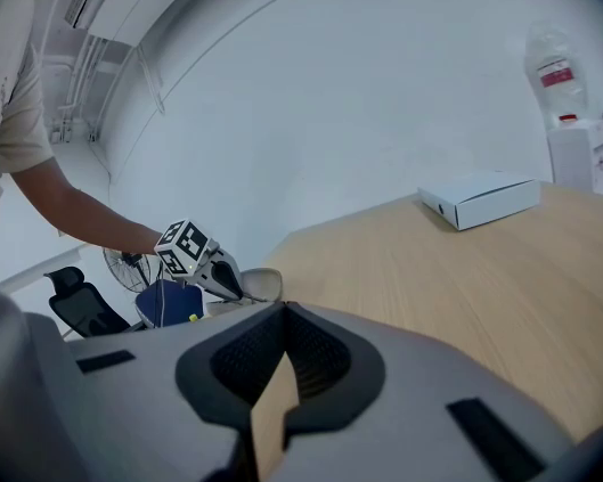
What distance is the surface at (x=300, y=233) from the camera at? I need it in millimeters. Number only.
860
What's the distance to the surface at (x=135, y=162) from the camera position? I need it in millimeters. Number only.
1214
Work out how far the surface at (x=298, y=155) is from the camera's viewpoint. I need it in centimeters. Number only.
79.0
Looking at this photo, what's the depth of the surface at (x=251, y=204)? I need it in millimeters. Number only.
976
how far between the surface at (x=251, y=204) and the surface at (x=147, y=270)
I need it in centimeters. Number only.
140.8
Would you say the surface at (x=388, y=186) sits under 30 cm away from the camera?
no
